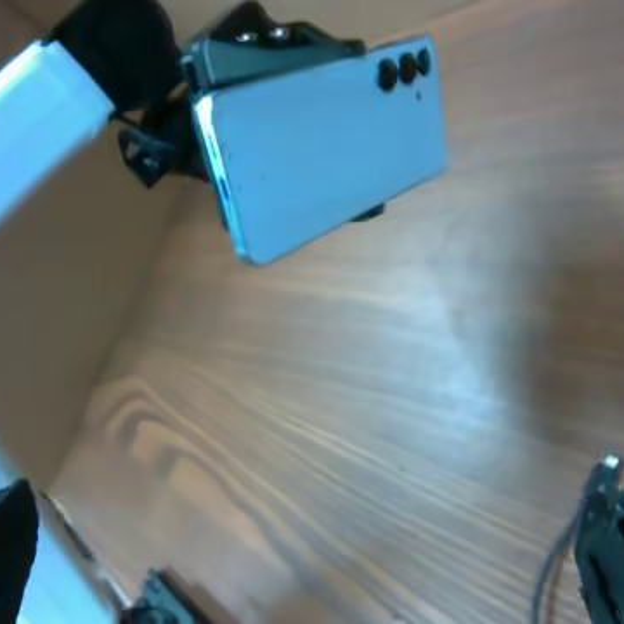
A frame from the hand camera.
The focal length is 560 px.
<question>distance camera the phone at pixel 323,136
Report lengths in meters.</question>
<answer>Around 0.250 m.</answer>
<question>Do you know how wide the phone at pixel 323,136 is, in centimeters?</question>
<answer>Around 6.8 cm.</answer>
